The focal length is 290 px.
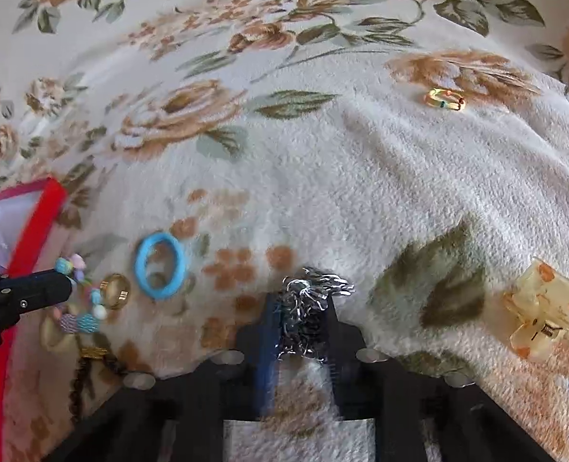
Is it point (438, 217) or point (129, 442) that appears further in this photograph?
point (438, 217)

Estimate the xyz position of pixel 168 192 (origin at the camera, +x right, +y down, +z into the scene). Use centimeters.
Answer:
(-7.9, -2.6, 18.8)

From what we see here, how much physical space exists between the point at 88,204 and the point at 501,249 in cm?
29.6

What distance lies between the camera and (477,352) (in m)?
0.091

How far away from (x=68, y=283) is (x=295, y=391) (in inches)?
6.19

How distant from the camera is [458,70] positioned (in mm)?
200

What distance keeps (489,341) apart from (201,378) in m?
0.109

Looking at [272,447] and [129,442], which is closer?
[129,442]

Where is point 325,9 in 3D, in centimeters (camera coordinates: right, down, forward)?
(5.2, -29.8, 30.9)

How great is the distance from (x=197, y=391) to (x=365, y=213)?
0.111 m

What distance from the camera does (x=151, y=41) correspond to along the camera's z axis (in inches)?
14.54

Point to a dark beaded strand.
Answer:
(86, 374)

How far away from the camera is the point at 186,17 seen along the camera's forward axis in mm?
353

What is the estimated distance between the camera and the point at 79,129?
12.44 inches

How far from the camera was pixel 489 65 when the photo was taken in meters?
0.202

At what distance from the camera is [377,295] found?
119 mm

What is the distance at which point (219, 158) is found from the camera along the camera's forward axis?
0.191 meters

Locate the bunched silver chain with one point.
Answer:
(314, 303)

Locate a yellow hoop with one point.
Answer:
(52, 334)

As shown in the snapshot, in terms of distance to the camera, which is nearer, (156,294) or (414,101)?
(156,294)
